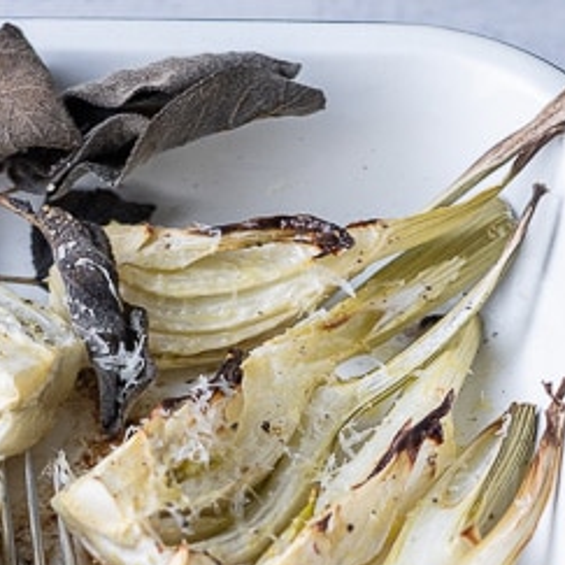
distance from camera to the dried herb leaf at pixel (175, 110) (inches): 35
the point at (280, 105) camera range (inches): 35
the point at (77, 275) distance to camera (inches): 34
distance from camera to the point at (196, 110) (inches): 35
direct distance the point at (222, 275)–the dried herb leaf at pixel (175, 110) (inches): 2
